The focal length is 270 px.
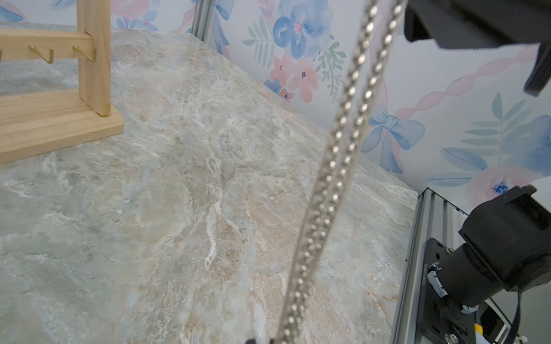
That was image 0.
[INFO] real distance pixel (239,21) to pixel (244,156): 0.47 metres.
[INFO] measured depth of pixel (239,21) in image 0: 0.74 metres.
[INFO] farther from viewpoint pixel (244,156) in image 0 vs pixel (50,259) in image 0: Pixel (244,156) in image 0.
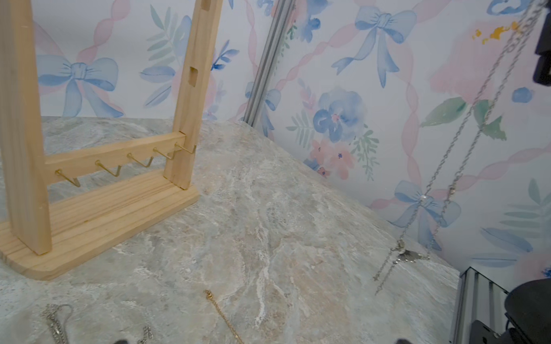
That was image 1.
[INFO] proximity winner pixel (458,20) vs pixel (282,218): Pixel (282,218).
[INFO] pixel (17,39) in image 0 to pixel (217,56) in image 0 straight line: 0.49 metres.
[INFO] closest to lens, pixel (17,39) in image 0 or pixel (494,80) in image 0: Pixel (17,39) in image 0.
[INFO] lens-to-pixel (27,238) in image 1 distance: 0.25 metres.
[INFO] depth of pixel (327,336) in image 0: 0.26 metres.
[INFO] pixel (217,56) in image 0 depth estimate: 0.70 metres.
